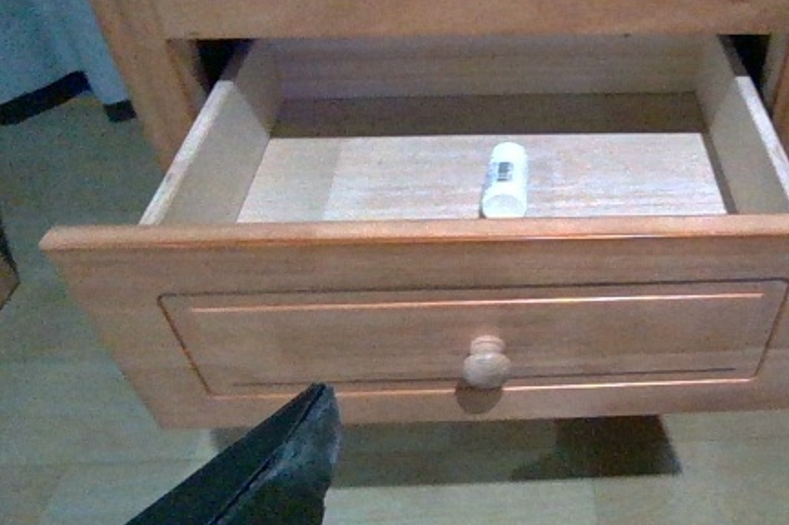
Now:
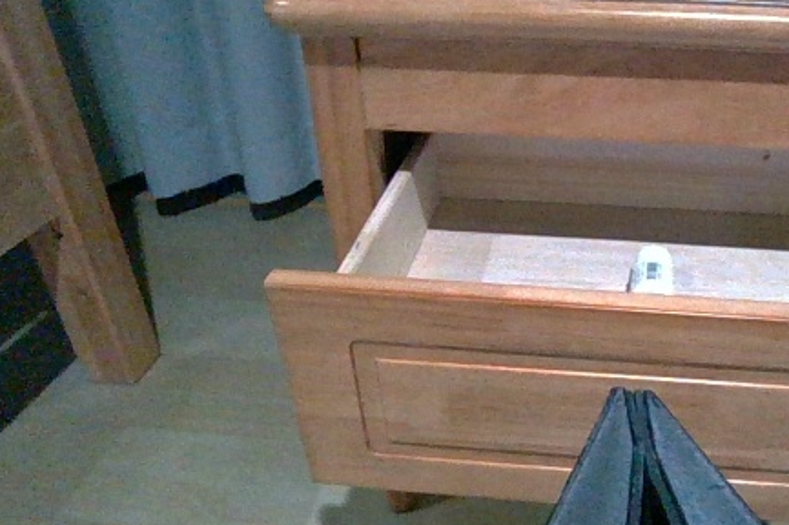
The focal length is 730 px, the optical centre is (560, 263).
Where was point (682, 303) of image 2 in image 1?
[505, 227]
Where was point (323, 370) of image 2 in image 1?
[138, 325]
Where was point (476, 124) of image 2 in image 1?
[291, 26]
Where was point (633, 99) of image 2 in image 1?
out of view
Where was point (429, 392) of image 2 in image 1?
[258, 335]
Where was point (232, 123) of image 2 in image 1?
[58, 12]
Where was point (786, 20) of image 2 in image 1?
out of view
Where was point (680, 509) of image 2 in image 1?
on the gripper
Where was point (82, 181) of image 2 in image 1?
out of view
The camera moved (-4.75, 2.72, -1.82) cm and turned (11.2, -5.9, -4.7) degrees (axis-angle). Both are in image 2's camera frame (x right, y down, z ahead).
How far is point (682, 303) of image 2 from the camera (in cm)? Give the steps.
Match in image 1: (505, 227)
Lens distortion: small
Without the rotation = (505, 227) rotated by (-11.2, 5.9, 4.7) degrees = (578, 369)
Shift in x = 578 - 682 = -104 px
Pixels from centre = 578 - 560 = 18 px
Depth = (focal length * move right - pixels from centre * move ahead) / shift = (730 * (-4.75) - 18 * (-1.82)) / (-104) = (-3467.5 - (-32.76)) / (-104) = -3434.74 / (-104) = 33.0 cm
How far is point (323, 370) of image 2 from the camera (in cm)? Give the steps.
Match in image 1: (138, 325)
Lens distortion: small
Without the rotation = (138, 325) rotated by (-11.2, 5.9, 4.7) degrees = (213, 434)
Shift in x = 213 - 323 = -110 px
Pixels from centre = 213 - 560 = -347 px
Depth = (focal length * move right - pixels from centre * move ahead) / shift = (730 * (-4.75) - (-347) * (-1.82)) / (-110) = (-3467.5 - 631.54) / (-110) = -4099.04 / (-110) = 37.3 cm
